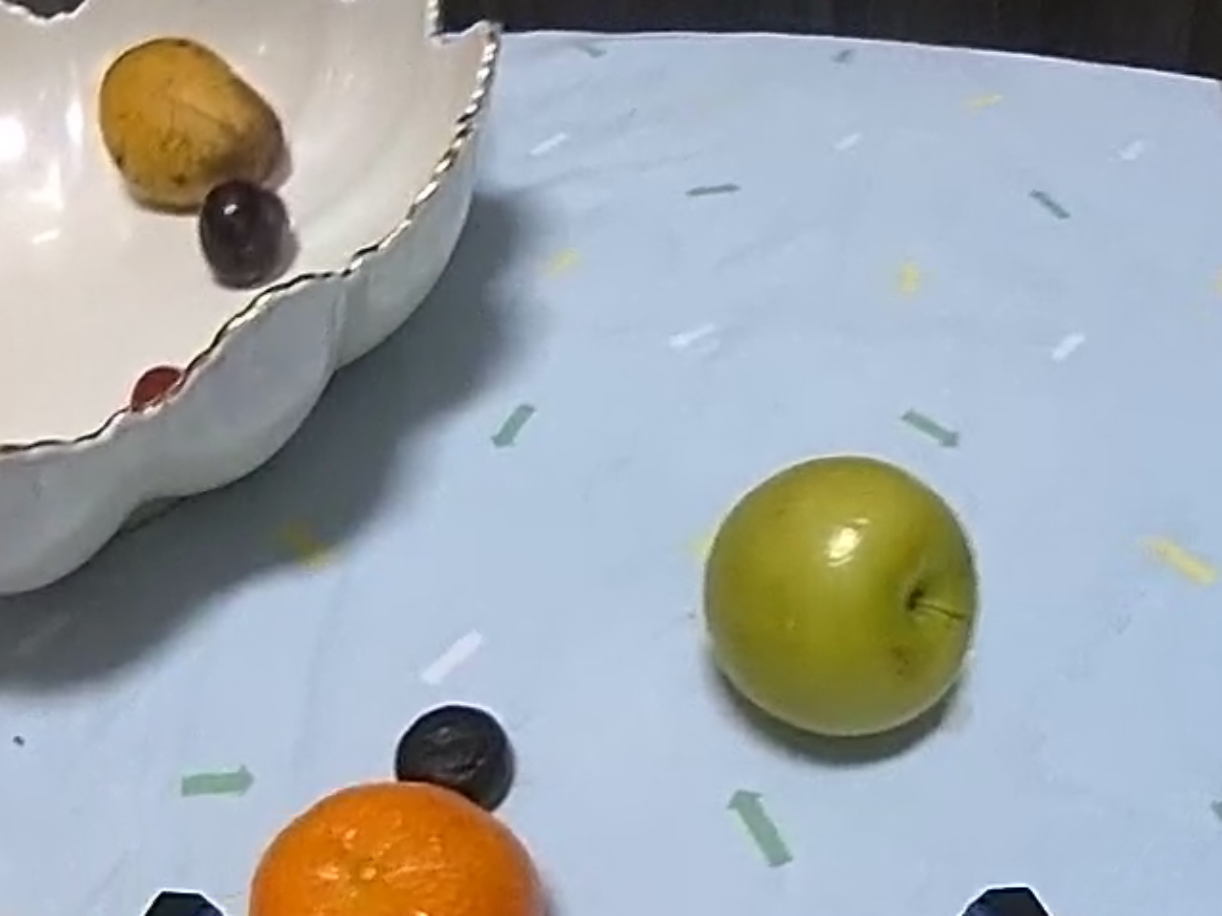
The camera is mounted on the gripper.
Would the horizontal pixel coordinate of the centre be smaller than that of the cloth at (1150, 347)?
yes
Swinging the camera left or right would put the cloth at (1150, 347) farther from the centre of view. Which is it?
left
